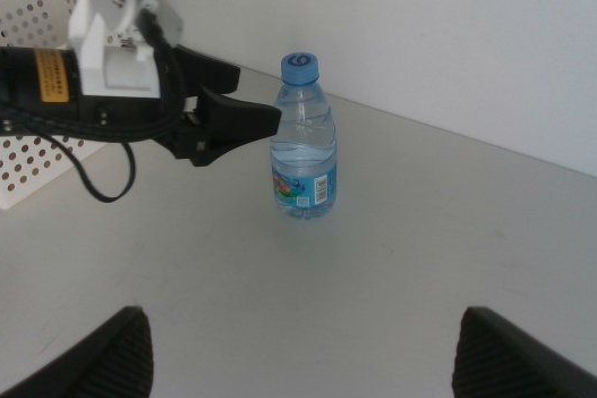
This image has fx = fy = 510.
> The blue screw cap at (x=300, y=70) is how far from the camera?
425 millimetres.
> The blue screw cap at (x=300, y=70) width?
30 millimetres.
